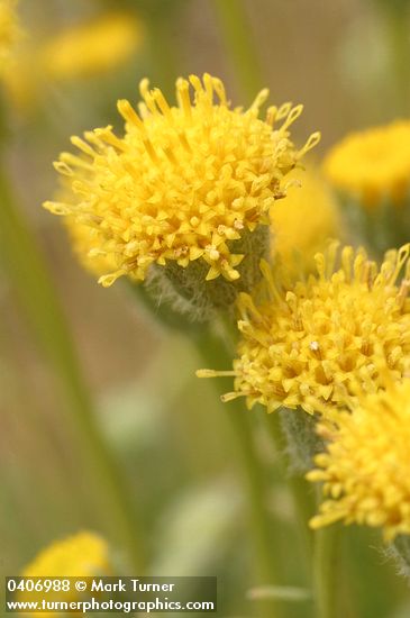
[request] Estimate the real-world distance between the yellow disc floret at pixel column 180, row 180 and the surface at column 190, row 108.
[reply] 0.2 inches
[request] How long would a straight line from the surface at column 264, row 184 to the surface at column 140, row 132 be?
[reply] 0.4 inches
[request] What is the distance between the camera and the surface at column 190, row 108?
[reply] 3.8 inches
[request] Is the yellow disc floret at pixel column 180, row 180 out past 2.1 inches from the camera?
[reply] yep
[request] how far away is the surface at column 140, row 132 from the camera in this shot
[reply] 3.7 inches
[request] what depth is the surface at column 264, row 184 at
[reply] 3.6 inches
